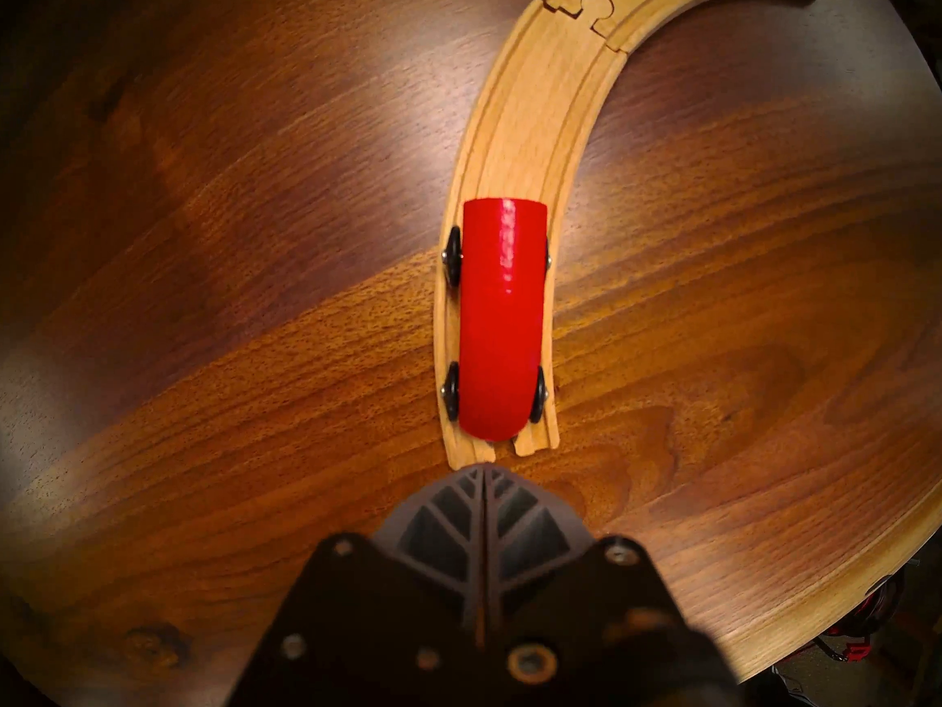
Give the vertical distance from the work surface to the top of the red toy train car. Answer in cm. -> 3 centimeters
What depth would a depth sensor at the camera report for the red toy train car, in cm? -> 11 centimeters
